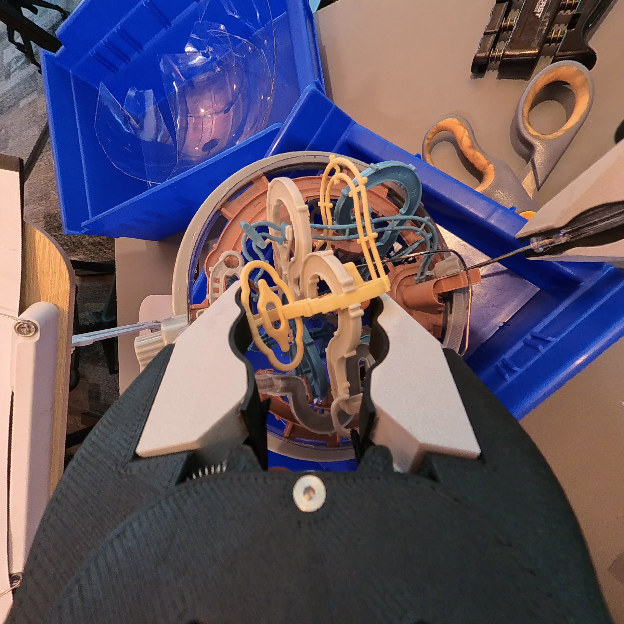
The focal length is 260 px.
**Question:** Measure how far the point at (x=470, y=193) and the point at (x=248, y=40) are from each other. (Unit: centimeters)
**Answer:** 27.8 cm

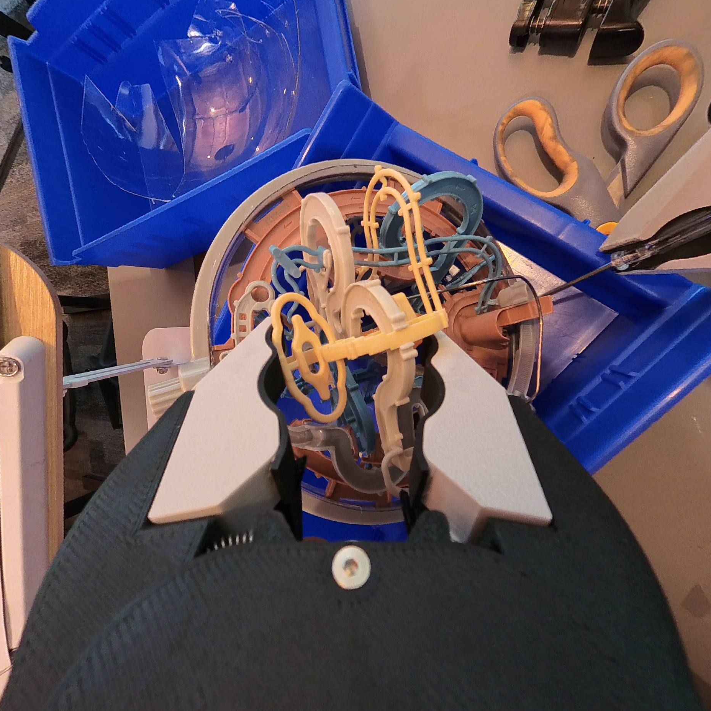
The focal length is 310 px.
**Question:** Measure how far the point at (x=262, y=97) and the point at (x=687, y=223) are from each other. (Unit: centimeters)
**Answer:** 30.7 cm

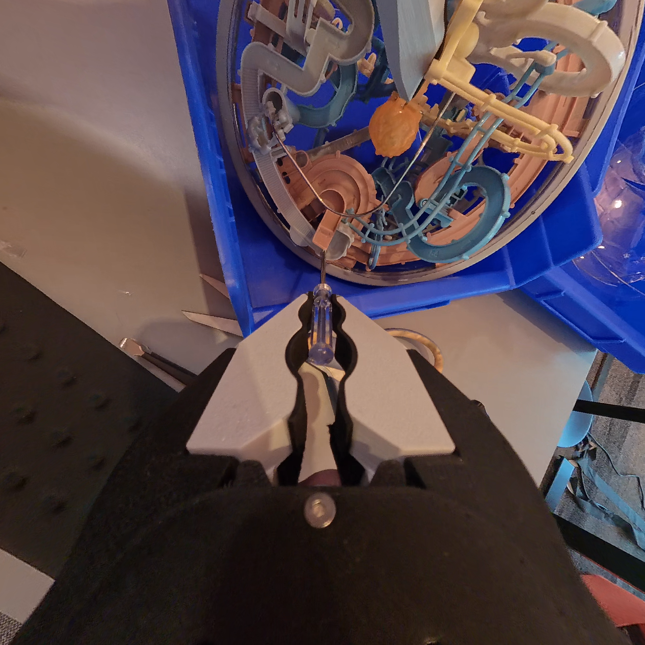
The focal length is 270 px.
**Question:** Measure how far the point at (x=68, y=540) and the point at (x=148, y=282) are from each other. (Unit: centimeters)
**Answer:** 14.8 cm

